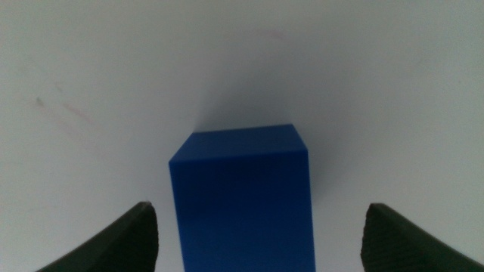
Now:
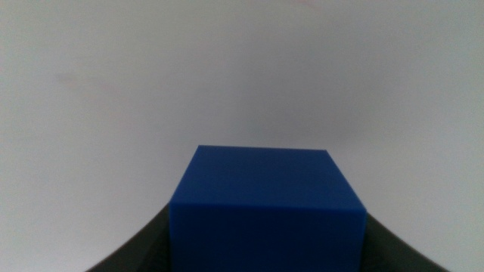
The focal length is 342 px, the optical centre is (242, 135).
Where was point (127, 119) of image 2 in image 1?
[64, 153]
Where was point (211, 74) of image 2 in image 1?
[160, 106]
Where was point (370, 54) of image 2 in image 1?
[335, 92]
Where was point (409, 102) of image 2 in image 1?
[376, 145]
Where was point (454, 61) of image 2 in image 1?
[425, 103]
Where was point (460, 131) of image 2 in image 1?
[430, 177]
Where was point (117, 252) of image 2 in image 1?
on the gripper
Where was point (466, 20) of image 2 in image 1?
[439, 60]
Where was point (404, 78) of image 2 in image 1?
[371, 119]
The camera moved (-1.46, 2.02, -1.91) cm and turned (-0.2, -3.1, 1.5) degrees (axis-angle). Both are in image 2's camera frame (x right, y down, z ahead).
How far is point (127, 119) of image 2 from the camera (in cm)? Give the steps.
In image 1: (64, 153)
Lens distortion: small
With the camera's turn undone = (64, 153) rotated by (0.2, 3.1, -1.5) degrees = (87, 156)
Disparity in x = 87 − 127 = -40 px
Pixels from centre = 87 − 242 = -155 px
Depth = (focal length × move right − pixels from centre × move ahead) ÷ disparity = (342 × (-1.46) − (-155) × (-1.91)) ÷ (-40) = (-499.32 − 296.05) ÷ (-40) = -795.37 ÷ (-40) = 19.9 cm
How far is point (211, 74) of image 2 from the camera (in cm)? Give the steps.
In image 1: (160, 106)
Lens distortion: small
With the camera's turn undone = (160, 106) rotated by (0.2, 3.1, -1.5) degrees = (179, 107)
Disparity in y = 107 − 74 = 33 px
Pixels from centre = 107 − 135 = -28 px
Depth = (focal length × move down − pixels from centre × move ahead) ÷ disparity = (342 × 2.02 − (-28) × (-1.91)) ÷ 33 = (690.84 − 53.48) ÷ 33 = 637.36 ÷ 33 = 19.3 cm
